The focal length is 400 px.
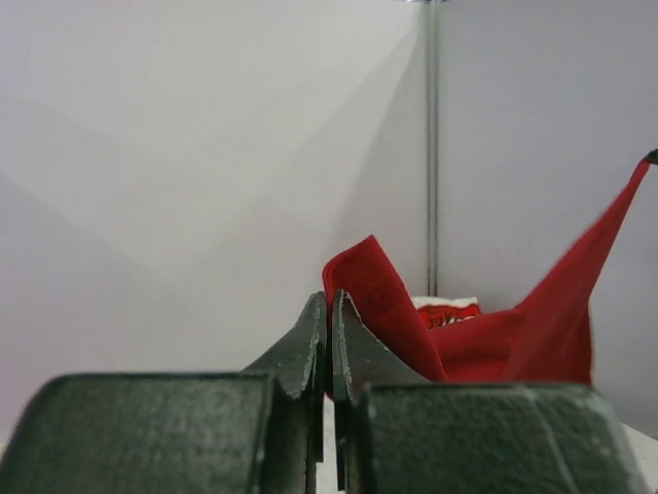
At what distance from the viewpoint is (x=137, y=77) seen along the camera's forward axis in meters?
0.718

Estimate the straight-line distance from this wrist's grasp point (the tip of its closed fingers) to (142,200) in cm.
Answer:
72.9

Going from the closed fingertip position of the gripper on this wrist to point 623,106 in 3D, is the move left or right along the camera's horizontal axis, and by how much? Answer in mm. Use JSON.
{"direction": "right", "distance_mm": 564}

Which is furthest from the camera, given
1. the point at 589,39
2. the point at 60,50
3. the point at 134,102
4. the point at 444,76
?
the point at 444,76

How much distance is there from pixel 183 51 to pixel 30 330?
579 millimetres

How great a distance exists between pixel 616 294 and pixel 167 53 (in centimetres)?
103.8

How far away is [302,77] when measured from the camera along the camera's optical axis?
0.904m

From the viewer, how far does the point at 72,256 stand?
723 millimetres

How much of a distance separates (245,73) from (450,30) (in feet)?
1.883

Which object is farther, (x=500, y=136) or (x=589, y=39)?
(x=500, y=136)

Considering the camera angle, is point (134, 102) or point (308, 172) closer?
point (134, 102)

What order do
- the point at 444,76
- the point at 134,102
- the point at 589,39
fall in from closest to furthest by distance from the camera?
the point at 134,102, the point at 589,39, the point at 444,76

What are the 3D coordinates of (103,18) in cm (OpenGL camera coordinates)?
(-38.9, 38.7, -66.9)

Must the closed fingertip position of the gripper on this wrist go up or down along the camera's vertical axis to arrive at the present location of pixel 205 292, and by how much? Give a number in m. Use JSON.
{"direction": "down", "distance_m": 0.078}

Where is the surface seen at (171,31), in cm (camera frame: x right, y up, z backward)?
(-30.0, 39.9, -73.3)

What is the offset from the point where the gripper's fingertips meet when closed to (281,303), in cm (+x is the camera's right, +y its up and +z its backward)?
(-13.1, -11.7, -85.5)

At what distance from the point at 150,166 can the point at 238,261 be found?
0.898ft

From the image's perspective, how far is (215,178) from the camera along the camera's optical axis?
2.762ft

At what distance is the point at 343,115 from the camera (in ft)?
3.240

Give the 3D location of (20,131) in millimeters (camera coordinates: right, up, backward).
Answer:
(-506, 189, -640)

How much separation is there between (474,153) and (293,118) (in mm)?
495

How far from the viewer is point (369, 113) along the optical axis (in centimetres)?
103.0

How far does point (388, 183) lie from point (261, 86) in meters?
0.435

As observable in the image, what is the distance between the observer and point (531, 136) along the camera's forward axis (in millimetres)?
938

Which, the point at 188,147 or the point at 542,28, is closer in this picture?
the point at 188,147

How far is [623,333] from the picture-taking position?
0.873 m

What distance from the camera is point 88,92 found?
68.2cm
